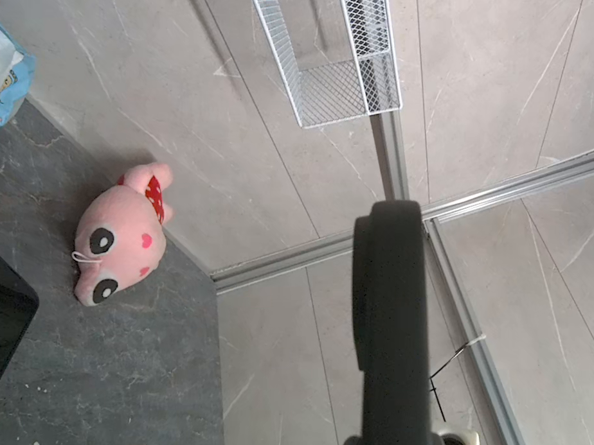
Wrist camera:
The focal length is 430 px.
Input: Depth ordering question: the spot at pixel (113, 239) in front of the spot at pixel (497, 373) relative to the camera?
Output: yes
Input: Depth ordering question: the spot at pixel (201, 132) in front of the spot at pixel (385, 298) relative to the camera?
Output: no
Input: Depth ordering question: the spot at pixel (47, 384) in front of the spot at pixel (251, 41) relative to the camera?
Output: yes
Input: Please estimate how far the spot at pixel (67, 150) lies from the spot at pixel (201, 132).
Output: The distance from the spot at pixel (67, 150) to the spot at pixel (201, 132) is 16.3 cm.
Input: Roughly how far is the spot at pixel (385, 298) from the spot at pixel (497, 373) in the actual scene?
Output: distance from the spot at pixel (385, 298) to the spot at pixel (497, 373) is roughly 76.8 cm
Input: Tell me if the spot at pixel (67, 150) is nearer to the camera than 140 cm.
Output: yes
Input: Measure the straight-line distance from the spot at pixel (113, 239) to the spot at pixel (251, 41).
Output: Measured point to point, the spot at pixel (113, 239) and the spot at pixel (251, 41) are 27.7 cm apart.
